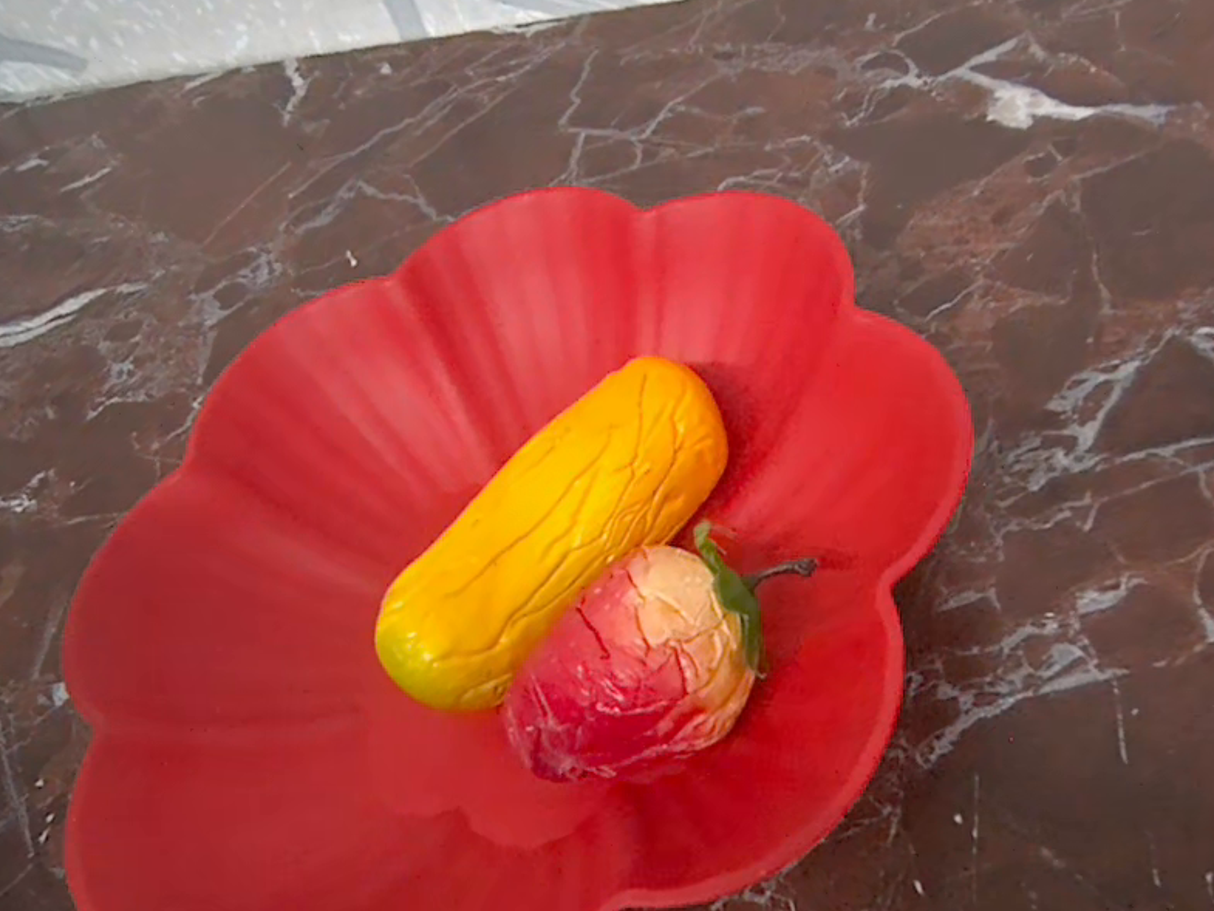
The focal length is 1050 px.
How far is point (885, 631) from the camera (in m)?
0.23
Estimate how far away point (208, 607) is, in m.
0.32
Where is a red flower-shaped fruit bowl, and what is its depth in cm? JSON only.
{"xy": [316, 831], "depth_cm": 28.8}
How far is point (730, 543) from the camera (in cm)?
31.5
